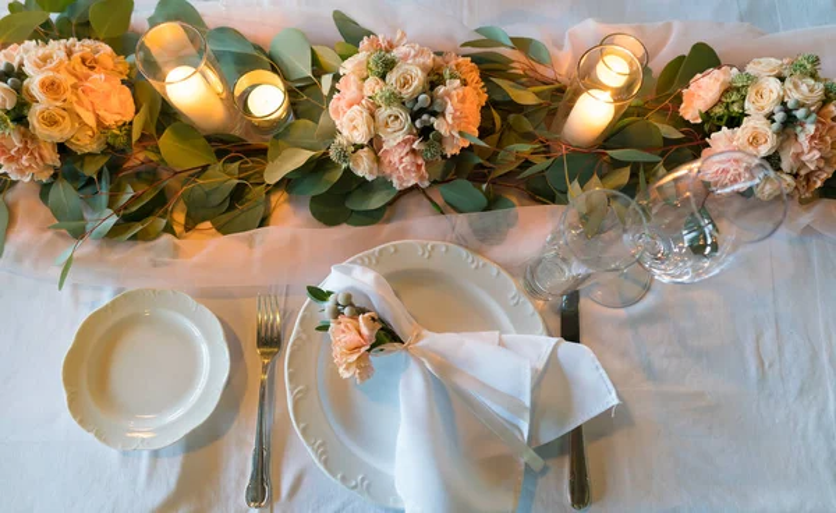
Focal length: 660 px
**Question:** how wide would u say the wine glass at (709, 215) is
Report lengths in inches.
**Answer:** approximately 3.7 inches

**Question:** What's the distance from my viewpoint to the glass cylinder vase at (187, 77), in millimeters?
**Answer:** approximately 582 millimeters

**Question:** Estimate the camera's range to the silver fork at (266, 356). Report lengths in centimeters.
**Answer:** approximately 62.9 centimeters

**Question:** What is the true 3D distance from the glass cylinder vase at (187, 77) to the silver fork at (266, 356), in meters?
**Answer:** approximately 0.265 meters

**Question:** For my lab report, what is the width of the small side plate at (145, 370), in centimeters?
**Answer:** approximately 16.5 centimeters

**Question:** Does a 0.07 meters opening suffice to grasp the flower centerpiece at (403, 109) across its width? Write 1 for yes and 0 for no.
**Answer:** 0

